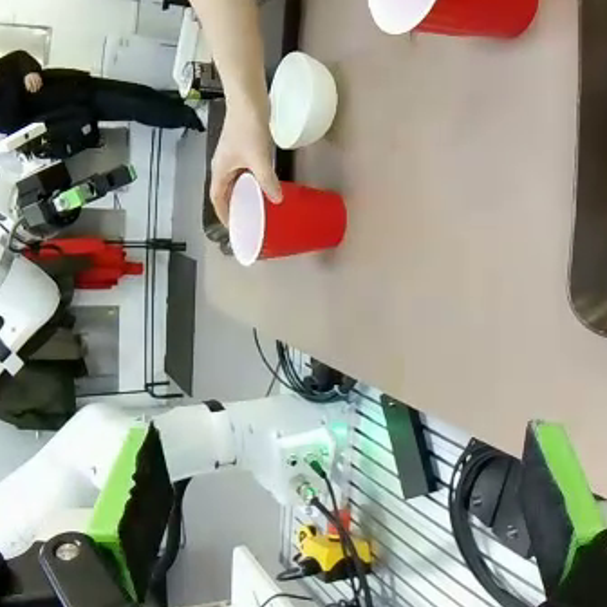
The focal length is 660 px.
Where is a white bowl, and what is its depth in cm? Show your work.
Pixel: (302, 93)
Endpoints: (303, 53), (303, 145)
Size in the image = 145 - 53 = 92 px
Real size ≈ 10.4 cm
Depth = focal length * real size / size in the image = 660 * 10.4 / 92 = 74.6 cm
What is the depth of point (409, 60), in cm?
61.9
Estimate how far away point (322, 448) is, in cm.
98.9
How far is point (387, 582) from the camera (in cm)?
88.6
